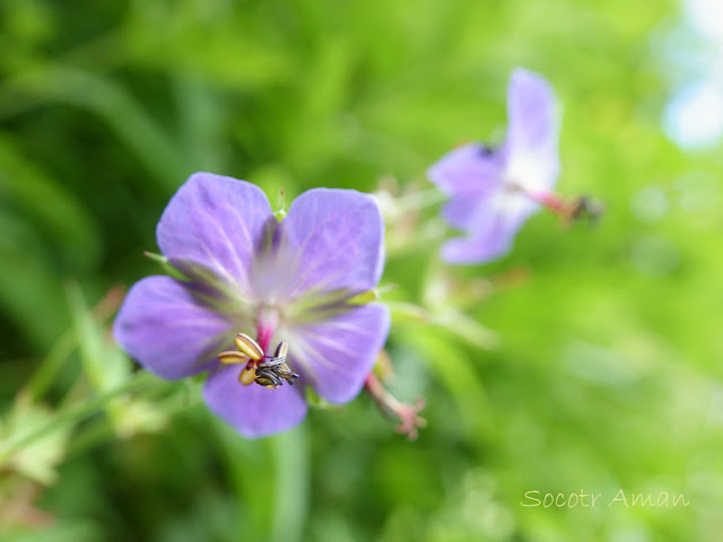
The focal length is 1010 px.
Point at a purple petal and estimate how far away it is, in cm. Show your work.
Pixel: (532, 131)
Opposite edges: (526, 70), (537, 190)
Span in pixels = √((537 − 526)² + (190 − 70)²) = 121 px
Physical span ≈ 1.6 cm
Distance from the camera = focal length × physical span ÷ span in pixels = 1010 × 1.6 ÷ 121 = 13.4 cm
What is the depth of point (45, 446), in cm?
12.6
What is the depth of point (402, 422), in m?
0.112
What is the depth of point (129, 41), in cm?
19.7
